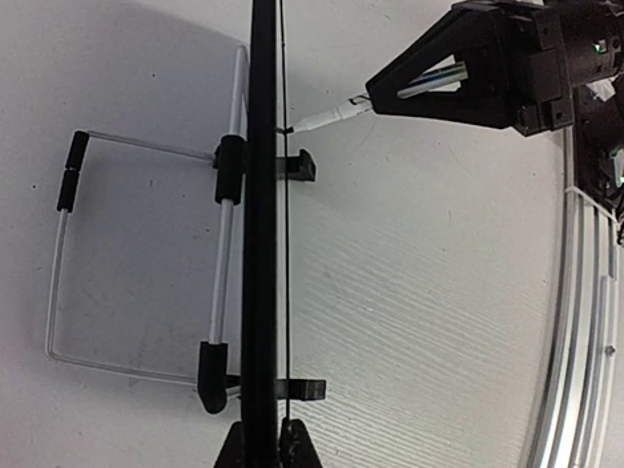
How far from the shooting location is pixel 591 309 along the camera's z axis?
15.84 inches

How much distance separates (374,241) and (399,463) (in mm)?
167

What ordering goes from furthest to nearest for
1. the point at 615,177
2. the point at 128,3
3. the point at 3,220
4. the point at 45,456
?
the point at 615,177
the point at 128,3
the point at 3,220
the point at 45,456

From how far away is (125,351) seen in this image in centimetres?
25.4

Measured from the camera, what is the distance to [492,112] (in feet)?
0.755

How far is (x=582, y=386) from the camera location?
36.4 centimetres

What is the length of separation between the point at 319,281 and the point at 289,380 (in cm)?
7.7

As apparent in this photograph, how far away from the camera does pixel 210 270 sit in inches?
11.46

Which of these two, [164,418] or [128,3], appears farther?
[128,3]

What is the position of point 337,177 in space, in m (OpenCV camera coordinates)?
(0.020, -0.044, 0.353)

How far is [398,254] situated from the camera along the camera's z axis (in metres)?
0.349

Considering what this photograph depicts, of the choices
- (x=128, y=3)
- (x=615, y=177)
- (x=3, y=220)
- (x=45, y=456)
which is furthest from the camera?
(x=615, y=177)

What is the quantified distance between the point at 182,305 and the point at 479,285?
24.3cm

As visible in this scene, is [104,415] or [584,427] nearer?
[104,415]

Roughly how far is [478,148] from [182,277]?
0.312 m

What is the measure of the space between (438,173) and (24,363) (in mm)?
357

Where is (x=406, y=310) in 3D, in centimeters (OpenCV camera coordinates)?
(7.1, 5.8, 33.4)

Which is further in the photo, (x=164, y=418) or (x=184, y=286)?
(x=184, y=286)

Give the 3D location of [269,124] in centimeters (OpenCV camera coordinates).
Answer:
(-0.8, -2.1, 8.5)

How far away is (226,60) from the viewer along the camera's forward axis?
356 millimetres

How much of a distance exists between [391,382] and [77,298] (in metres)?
0.219

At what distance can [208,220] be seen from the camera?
0.302 metres

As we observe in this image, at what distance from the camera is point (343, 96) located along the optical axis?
1.270 feet
